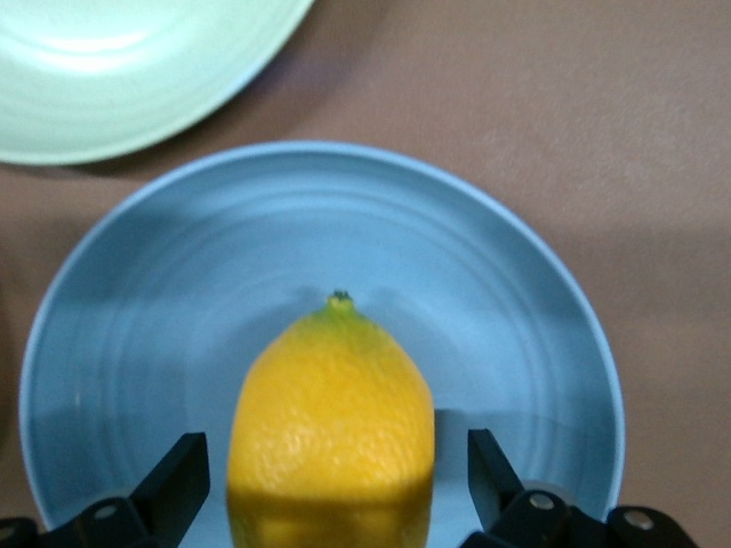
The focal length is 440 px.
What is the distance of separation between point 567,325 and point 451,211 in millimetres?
53

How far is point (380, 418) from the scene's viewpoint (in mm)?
116

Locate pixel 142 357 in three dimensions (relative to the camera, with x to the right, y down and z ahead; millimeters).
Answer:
(-82, 30, 160)

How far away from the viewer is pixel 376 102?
0.15 metres

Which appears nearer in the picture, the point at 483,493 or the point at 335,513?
the point at 335,513

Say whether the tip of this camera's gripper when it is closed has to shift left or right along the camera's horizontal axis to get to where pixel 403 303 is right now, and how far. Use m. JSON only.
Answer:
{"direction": "right", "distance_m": 0.023}

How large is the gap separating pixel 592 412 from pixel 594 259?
52mm

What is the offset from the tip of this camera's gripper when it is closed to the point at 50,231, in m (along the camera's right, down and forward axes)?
(-0.110, -0.077, 0.003)

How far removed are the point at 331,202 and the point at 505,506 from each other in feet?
0.33

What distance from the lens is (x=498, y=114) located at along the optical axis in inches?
5.87

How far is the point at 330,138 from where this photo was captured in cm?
15.4

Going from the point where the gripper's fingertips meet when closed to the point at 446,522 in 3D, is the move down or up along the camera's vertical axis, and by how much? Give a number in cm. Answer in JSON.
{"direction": "down", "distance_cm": 3.1}

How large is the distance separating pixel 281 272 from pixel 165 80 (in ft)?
0.24

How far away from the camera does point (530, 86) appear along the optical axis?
0.15 metres

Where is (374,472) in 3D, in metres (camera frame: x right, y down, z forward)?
(0.001, 0.050, 0.112)

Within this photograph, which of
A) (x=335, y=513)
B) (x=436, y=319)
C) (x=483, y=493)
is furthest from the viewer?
(x=436, y=319)

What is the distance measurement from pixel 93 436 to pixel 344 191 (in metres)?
0.13

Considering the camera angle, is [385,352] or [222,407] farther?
[222,407]

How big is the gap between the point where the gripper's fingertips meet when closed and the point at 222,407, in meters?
0.04

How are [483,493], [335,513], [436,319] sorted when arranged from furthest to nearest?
[436,319] > [483,493] > [335,513]

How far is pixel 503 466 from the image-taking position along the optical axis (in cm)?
12.3

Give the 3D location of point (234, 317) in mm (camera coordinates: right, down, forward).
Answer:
(-48, 15, 158)

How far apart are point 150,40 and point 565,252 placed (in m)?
0.16

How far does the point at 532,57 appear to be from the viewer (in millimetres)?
145

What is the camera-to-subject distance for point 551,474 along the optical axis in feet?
0.49

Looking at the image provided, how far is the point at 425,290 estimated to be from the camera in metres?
0.15
